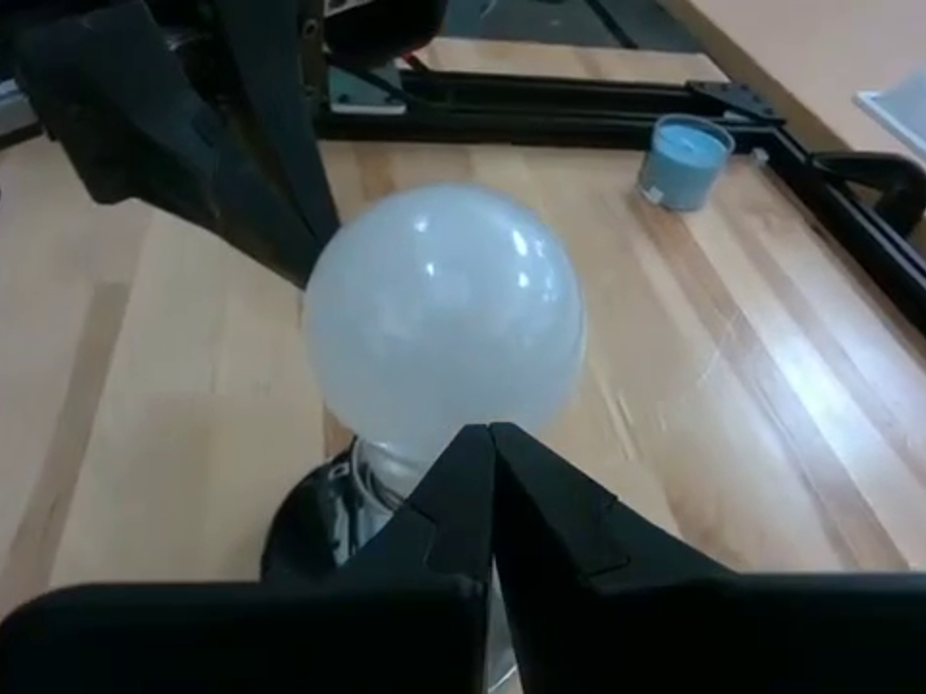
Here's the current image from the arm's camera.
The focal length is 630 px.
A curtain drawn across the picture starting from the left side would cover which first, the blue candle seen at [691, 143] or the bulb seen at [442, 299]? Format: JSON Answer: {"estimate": "the bulb"}
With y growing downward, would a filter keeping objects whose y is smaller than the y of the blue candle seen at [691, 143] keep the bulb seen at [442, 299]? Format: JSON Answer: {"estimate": "no"}
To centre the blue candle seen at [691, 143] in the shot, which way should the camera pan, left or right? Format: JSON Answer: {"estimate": "right"}
